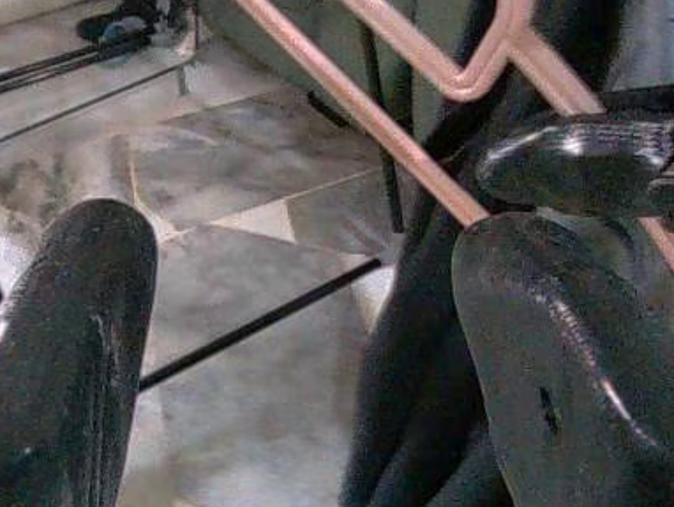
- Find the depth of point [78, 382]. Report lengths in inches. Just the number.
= 2.5
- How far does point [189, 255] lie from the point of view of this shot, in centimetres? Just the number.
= 106.0
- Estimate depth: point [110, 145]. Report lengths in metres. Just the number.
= 1.223
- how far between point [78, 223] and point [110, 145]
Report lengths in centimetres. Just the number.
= 120.9
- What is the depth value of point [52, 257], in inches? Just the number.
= 3.0
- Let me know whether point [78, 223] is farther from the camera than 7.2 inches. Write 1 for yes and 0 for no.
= 0
